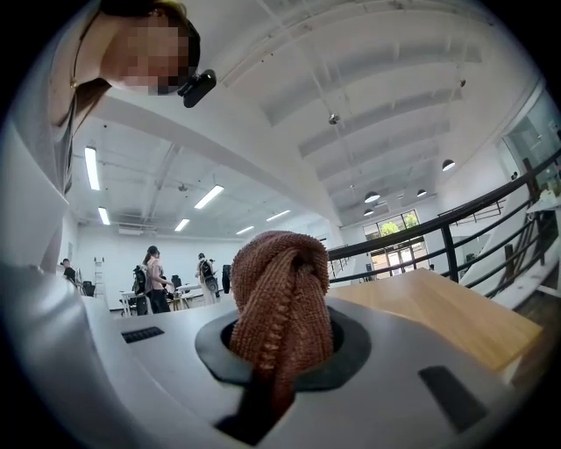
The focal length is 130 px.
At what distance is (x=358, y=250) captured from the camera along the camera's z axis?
906mm

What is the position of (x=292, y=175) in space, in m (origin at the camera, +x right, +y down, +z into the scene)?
(0.198, -1.055, 2.655)

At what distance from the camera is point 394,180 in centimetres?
467.0

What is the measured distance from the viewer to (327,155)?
12.079 feet

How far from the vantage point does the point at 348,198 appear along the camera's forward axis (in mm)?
6189

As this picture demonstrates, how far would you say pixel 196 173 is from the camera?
3.181m

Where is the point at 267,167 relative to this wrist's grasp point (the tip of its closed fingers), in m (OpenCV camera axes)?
(-0.215, -0.923, 1.763)

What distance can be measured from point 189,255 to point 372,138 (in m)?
8.874

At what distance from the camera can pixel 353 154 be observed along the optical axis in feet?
12.089

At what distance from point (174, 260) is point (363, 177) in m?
9.180

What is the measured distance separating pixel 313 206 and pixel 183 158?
3553mm

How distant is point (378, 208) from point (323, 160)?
454.6 cm

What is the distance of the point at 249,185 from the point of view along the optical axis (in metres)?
4.332

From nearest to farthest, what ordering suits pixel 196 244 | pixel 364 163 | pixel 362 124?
pixel 362 124 → pixel 364 163 → pixel 196 244

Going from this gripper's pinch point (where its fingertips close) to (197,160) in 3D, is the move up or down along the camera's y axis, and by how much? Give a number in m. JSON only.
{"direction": "up", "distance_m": 1.697}

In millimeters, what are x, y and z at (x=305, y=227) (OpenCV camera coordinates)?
(1231, 51, 7145)

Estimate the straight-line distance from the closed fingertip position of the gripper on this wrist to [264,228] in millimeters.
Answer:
6959

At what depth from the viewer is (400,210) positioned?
553.7 centimetres

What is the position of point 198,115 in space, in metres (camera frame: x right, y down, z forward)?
(-0.844, -1.118, 0.969)

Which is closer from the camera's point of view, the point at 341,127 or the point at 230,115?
the point at 230,115

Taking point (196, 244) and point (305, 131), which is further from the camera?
point (196, 244)

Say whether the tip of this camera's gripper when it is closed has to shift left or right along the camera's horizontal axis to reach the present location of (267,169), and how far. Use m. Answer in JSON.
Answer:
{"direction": "left", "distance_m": 0.212}

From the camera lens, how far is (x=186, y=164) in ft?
9.048

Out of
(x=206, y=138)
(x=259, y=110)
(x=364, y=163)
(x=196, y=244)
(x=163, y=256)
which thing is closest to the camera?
(x=206, y=138)

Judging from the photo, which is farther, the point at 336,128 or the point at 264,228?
the point at 264,228

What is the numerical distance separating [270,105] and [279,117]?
0.326 metres

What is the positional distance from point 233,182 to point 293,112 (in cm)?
268.0
